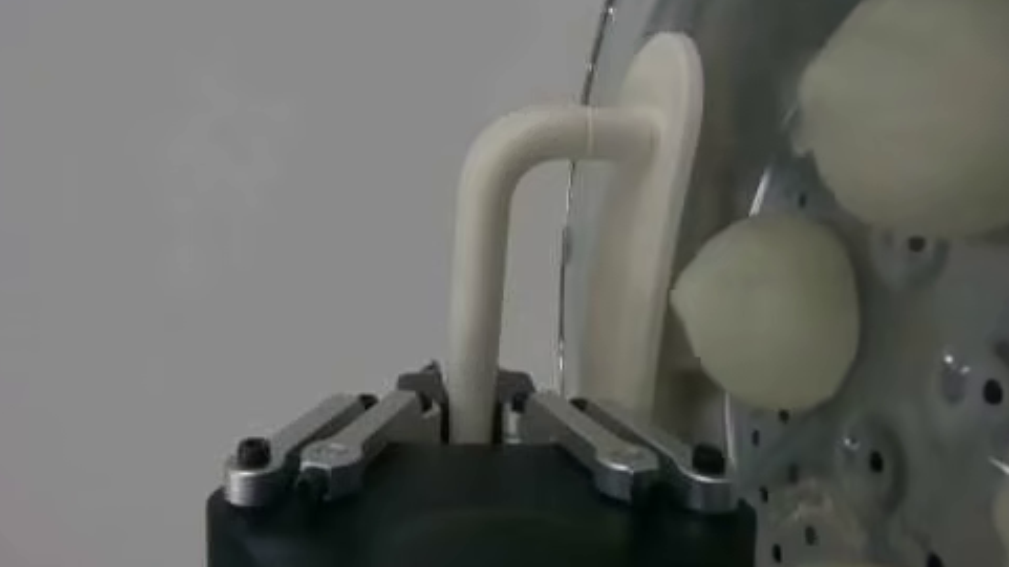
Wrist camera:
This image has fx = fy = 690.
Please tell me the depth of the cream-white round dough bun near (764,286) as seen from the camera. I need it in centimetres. Around 24.4 centimetres.
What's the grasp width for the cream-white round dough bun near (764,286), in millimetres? Looks like 61 millimetres.
